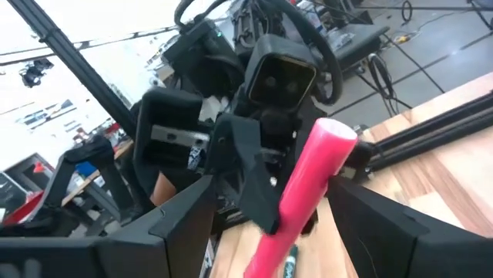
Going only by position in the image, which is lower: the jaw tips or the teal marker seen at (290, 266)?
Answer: the teal marker seen at (290, 266)
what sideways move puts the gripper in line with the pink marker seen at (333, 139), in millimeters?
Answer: 24 to the right
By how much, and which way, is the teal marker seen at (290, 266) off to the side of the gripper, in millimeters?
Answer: 66 to the right
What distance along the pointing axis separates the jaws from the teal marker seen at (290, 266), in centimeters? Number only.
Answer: 24
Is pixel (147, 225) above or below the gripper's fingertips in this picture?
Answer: below
